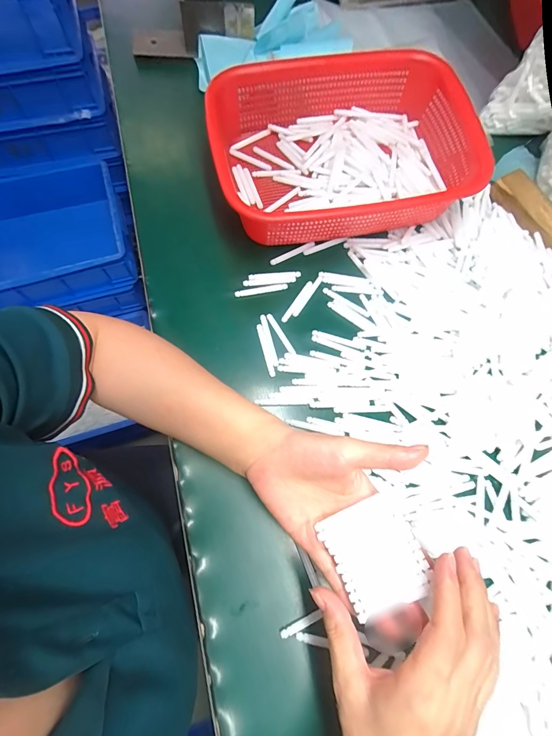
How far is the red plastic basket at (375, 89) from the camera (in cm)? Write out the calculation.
Endpoints: (213, 164), (483, 126)
Physical span ≈ 31.5 cm
Span in the image = √((483 - 213)² + (164 - 126)²) = 273 px
Focal length ≈ 350 px
Distance from the camera = focal length · physical span / span in the image = 350 · 31.5 / 273 = 40.4 cm
